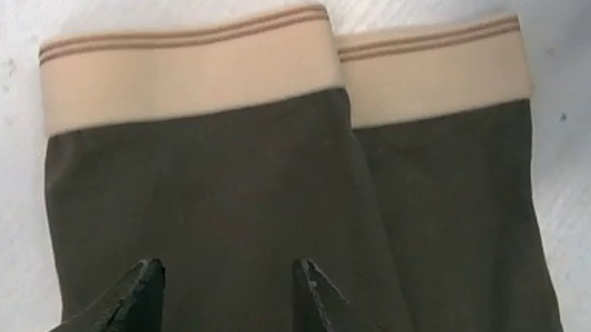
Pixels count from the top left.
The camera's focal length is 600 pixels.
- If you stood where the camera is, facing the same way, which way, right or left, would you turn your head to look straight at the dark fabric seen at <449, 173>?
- Right.
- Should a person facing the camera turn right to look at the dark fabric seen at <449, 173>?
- No.
